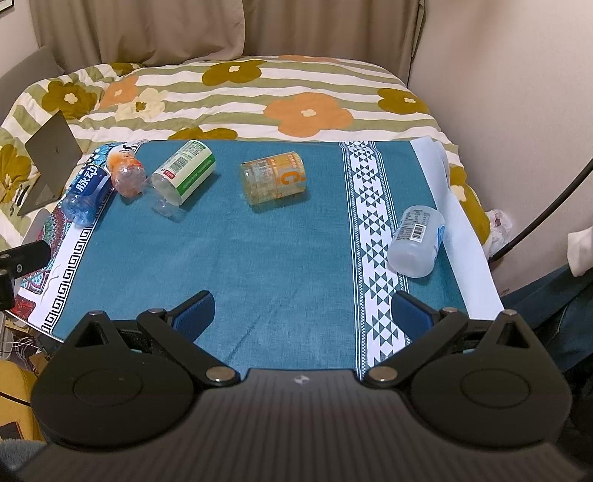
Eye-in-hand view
Given 67 cm, is the spot at pixel (191,56) nearer the camera than that? (Y/N) N
Which is further off, the spot at pixel (436,261) or the spot at pixel (234,165)? the spot at pixel (234,165)
Give me the depth of the spot at pixel (520,204). roughly 64.0 cm
Is the spot at pixel (368,329) farther from the camera than the spot at pixel (522,119), or is it the other way around? the spot at pixel (522,119)
Check: the spot at pixel (383,162) nearer than 80 cm to camera? (Y/N) Y
Compute the norm of the vector from the spot at pixel (368,329) to the spot at pixel (191,56). roughly 154.0 cm
